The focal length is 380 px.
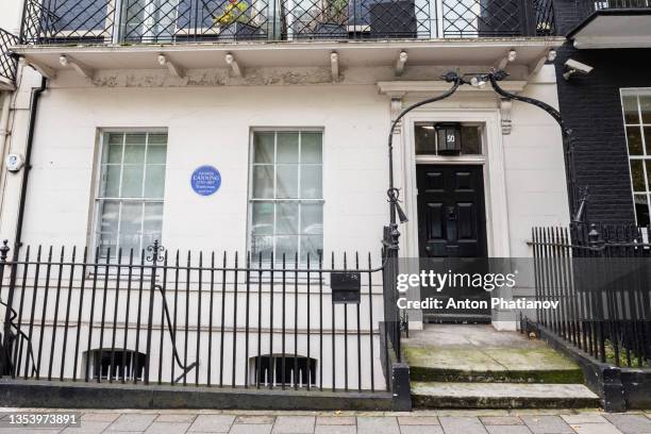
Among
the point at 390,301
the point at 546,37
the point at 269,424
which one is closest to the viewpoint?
the point at 269,424

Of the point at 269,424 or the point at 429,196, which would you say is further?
the point at 429,196

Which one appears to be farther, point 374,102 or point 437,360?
point 374,102

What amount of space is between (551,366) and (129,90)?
22.2 ft

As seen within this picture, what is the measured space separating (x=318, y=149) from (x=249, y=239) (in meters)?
1.75

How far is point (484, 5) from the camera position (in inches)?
241

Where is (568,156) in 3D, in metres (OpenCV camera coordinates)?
(3.04, -0.75, 4.79)

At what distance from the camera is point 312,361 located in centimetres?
544

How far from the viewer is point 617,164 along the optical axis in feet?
18.6

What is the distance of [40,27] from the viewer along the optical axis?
5.87 meters

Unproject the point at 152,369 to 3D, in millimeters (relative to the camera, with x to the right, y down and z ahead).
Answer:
(-2428, 2145, 5379)

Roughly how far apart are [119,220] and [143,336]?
1.83 m

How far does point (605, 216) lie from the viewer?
18.3 ft

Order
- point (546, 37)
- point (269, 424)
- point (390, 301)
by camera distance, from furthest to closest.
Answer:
point (546, 37) > point (390, 301) > point (269, 424)

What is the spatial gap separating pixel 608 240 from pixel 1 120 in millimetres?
8476

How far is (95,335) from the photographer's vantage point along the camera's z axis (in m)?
5.39

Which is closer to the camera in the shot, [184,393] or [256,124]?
[184,393]

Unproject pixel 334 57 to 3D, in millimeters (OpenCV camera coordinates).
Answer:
(127, -2241, 5395)

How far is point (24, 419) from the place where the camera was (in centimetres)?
341

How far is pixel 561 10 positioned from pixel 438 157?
3.04 m

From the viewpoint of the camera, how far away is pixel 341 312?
542 cm

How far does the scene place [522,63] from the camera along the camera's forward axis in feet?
18.9

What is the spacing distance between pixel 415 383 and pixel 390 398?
1.50 ft
